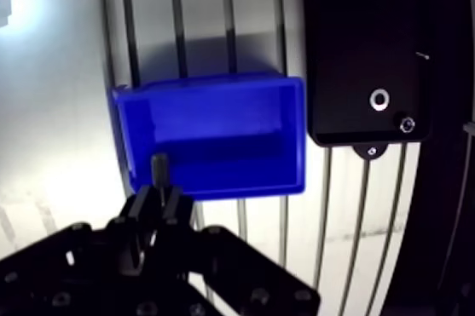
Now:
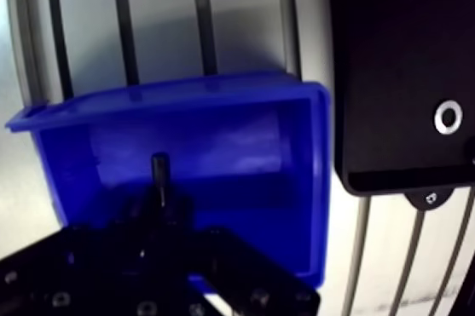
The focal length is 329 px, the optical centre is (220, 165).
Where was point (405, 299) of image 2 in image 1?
[363, 231]
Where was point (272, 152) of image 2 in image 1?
[268, 121]
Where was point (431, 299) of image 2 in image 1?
[384, 233]
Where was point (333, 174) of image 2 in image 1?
[306, 135]
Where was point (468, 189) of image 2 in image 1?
[400, 145]
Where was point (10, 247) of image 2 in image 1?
[69, 198]
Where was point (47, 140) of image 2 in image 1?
[128, 109]
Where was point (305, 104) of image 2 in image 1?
[290, 89]
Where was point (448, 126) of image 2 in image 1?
[380, 105]
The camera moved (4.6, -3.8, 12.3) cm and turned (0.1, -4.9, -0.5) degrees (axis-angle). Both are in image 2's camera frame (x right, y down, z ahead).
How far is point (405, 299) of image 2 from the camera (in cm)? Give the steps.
Same point in image 1: (363, 231)
Lens distortion: too large to triangulate
Estimated depth ≈ 24.9 cm
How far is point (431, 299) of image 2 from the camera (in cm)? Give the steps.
Same point in image 1: (384, 233)
Lens distortion: too large to triangulate
Estimated depth ≈ 24.8 cm
